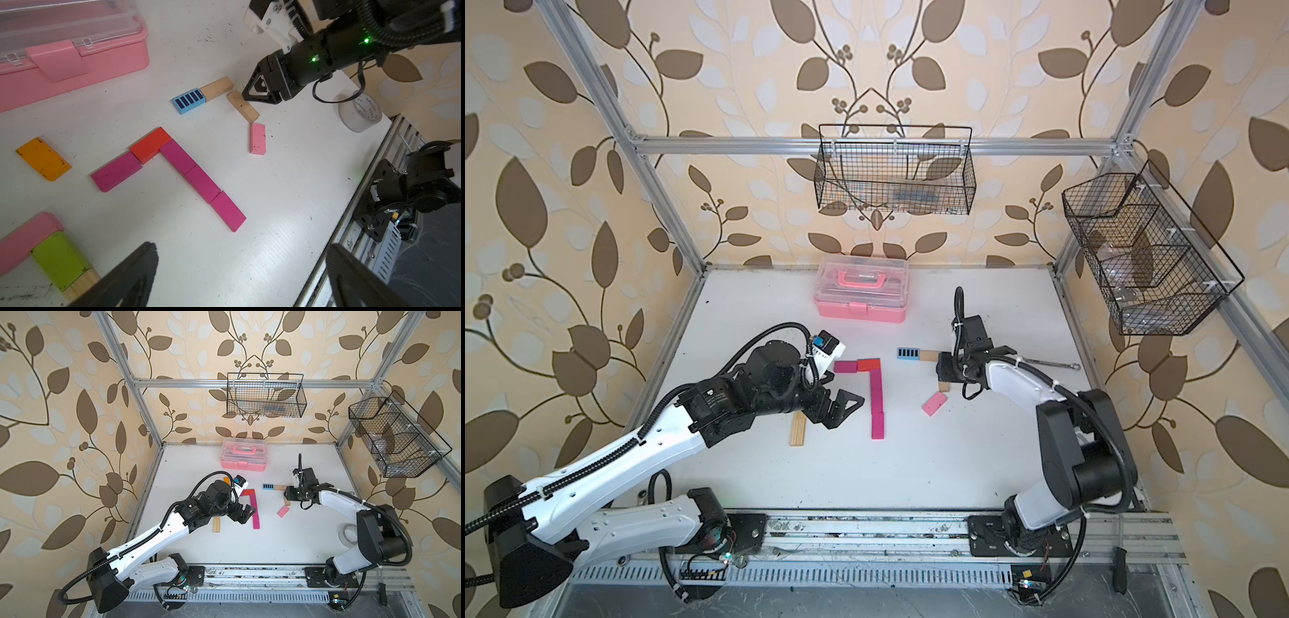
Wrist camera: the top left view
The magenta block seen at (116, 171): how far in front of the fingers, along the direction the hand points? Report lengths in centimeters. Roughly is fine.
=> That'd be 16 cm.
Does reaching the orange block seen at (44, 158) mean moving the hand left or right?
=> Confirmed: left.
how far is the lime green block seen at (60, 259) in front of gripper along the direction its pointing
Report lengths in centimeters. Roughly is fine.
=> 7 cm or so.
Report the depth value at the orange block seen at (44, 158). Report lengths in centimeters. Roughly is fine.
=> Estimated at 24 cm.
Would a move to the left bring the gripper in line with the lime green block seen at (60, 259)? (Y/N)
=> Y
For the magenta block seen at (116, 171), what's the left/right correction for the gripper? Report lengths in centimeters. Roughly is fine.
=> Around 19 cm to the left.
